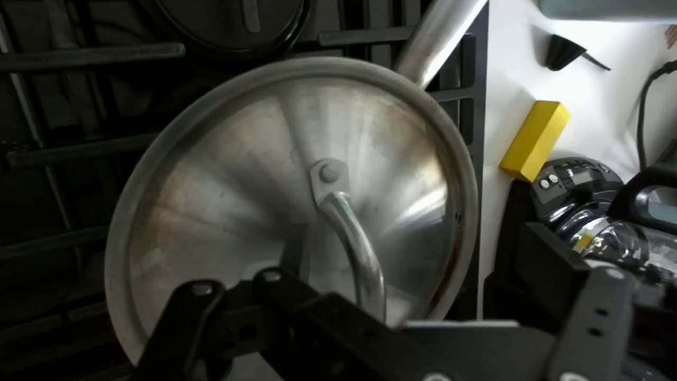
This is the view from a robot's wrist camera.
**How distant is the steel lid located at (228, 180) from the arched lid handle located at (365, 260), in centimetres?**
Approx. 6.8 cm.

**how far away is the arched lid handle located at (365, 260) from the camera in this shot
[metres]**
Approx. 0.159 m.

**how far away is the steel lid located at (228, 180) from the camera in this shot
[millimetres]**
Approx. 168 mm.

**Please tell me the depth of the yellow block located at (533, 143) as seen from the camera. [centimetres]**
Approx. 39.4 cm.

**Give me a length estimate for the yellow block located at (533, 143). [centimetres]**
Approx. 8.5 cm.

